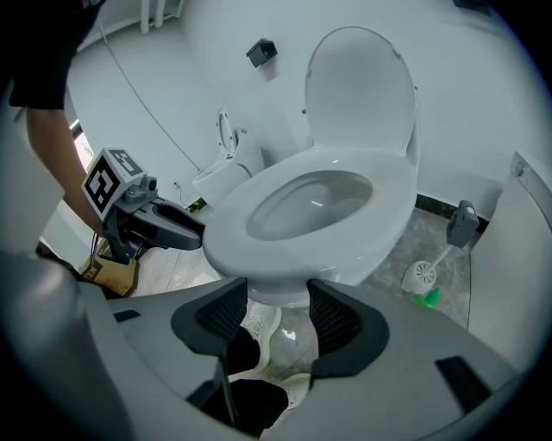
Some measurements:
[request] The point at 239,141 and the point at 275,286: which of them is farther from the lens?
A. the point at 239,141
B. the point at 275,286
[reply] A.
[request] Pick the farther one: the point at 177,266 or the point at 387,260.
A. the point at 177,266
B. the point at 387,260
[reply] A.
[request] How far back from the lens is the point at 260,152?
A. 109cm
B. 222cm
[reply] A.
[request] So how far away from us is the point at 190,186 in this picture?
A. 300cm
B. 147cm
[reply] B.
